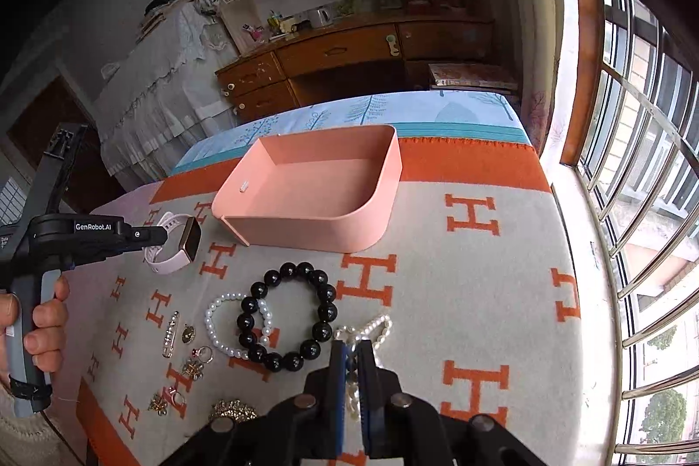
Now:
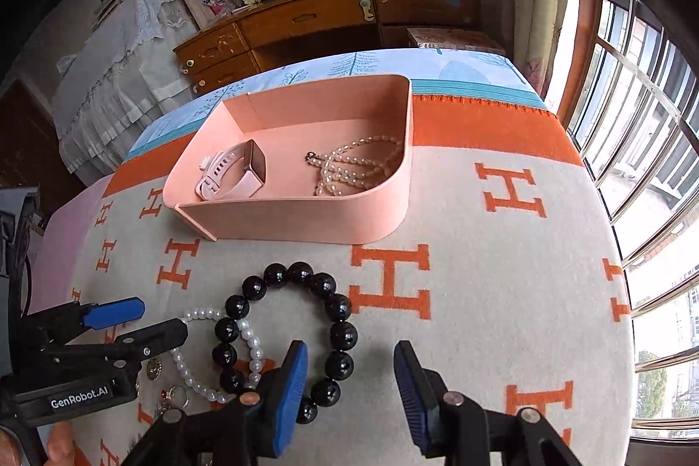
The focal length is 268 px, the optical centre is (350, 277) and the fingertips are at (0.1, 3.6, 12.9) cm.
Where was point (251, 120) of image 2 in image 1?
[280, 155]
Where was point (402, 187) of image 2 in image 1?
[379, 212]
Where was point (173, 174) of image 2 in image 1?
[220, 193]
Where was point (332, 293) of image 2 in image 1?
[324, 283]
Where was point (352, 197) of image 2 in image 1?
[340, 218]
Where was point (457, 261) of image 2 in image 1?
[418, 267]
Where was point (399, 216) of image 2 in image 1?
[378, 233]
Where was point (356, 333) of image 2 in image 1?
[336, 310]
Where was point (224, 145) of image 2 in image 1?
[259, 173]
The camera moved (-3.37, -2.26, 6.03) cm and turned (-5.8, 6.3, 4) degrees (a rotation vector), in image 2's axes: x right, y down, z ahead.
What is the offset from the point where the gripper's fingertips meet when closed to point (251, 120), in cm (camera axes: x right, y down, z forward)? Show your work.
In image 1: (280, 155)
Lens distortion: too large to triangulate
Depth by eye ~ 21.9 cm
Right of the camera ~ -9.8 cm
Down from the camera ~ -15.6 cm
From the fingertips = (right, down, depth) - fingertips = (-9.8, -15.6, 21.9) - (0.1, 3.6, 12.9) = (-9.9, -19.2, 9.0) cm
Would the fingertips close on that exact spot? no
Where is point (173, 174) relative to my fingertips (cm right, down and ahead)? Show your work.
In image 1: (220, 193)
Lens distortion: too large to triangulate
Depth by eye ~ 16.6 cm
Right of the camera ~ -13.9 cm
Down from the camera ~ -8.1 cm
From the fingertips = (right, down, depth) - fingertips = (-13.9, -8.1, 16.6) - (0.1, 3.6, 12.9) = (-14.0, -11.7, 3.7) cm
Would the fingertips close on that exact spot? no
